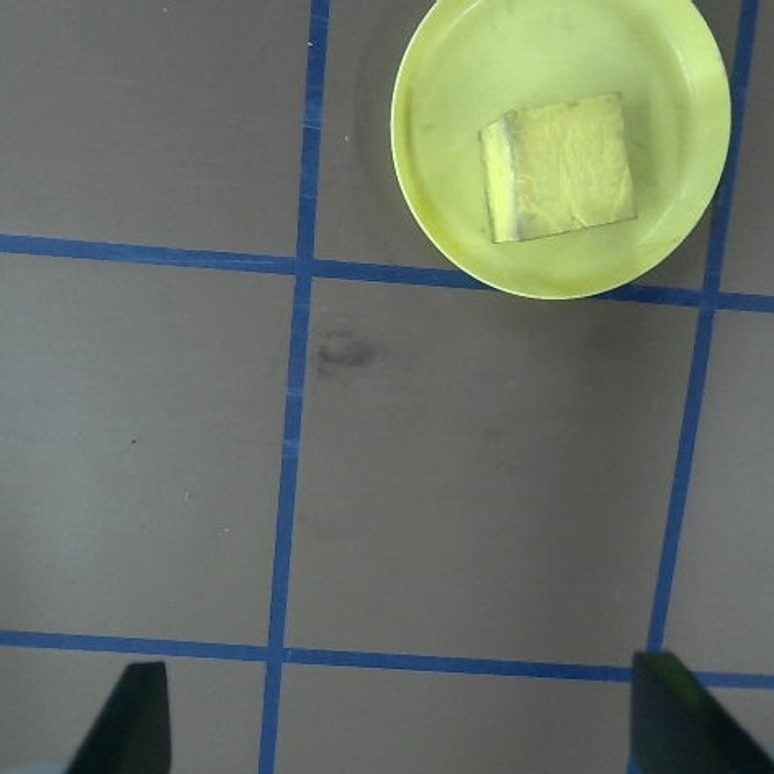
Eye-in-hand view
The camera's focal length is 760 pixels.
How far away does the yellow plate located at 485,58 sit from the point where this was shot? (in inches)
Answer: 16in
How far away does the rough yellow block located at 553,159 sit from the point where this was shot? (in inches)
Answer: 14in
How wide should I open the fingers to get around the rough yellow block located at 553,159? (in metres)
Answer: 0.07m
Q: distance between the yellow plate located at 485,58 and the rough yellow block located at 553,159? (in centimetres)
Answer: 9cm
